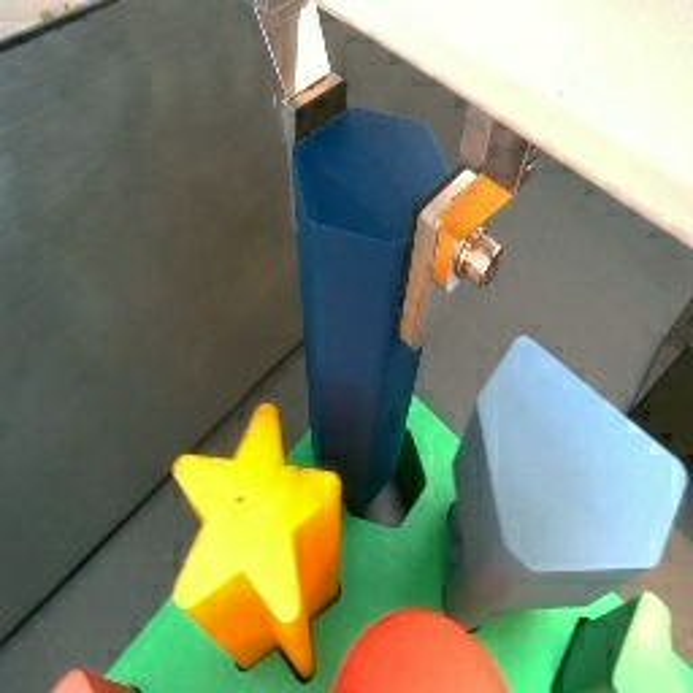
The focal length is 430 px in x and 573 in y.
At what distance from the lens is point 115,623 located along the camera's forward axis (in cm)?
25.2

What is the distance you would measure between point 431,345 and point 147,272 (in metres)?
0.217

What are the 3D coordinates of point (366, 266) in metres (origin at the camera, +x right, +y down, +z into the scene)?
(0.008, -0.018, 0.121)

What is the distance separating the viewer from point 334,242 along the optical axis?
4.73 inches

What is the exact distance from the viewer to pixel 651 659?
0.519 feet

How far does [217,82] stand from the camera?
0.295 meters

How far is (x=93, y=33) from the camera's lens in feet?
0.833

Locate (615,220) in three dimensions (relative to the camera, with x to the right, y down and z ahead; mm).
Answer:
(278, -97, 420)

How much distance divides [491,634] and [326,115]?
0.194m

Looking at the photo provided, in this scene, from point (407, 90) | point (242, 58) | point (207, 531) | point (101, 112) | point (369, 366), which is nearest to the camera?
point (207, 531)

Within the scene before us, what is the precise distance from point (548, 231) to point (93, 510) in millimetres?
421

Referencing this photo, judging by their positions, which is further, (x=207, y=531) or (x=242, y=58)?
(x=242, y=58)

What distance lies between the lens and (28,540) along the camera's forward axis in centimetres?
24.6

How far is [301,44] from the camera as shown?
0.424 feet

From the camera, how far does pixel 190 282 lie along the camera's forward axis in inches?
11.47

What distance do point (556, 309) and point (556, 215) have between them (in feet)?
0.321

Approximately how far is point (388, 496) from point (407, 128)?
0.630ft

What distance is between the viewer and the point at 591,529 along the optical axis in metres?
0.129

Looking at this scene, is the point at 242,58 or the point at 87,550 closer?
the point at 87,550

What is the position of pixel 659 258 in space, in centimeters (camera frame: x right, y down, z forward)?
(30.4, -6.5, 39.7)

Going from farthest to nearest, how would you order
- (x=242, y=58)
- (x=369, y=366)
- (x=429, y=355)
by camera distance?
(x=429, y=355) → (x=242, y=58) → (x=369, y=366)

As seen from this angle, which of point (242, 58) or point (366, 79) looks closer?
point (242, 58)
